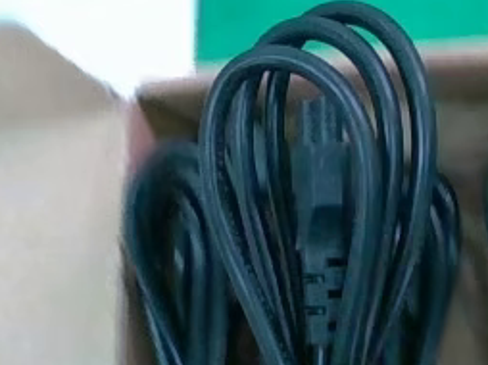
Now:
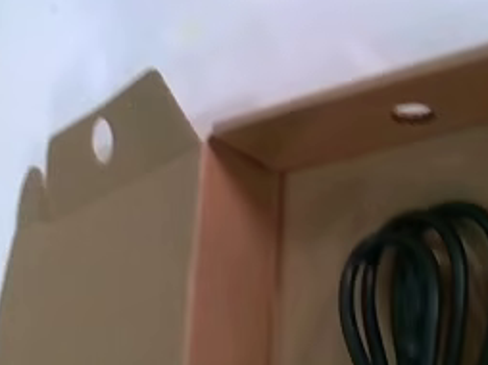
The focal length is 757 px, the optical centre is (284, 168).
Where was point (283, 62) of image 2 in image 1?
out of view
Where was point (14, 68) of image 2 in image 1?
out of view
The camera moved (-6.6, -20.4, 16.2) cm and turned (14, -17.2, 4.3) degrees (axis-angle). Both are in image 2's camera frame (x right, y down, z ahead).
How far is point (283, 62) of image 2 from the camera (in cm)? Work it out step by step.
Same point in image 1: out of view, so can't triangulate
Depth by eye: about 37.8 cm
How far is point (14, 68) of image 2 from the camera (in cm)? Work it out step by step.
Same point in image 1: out of view, so can't triangulate
Depth by eye: about 51.7 cm
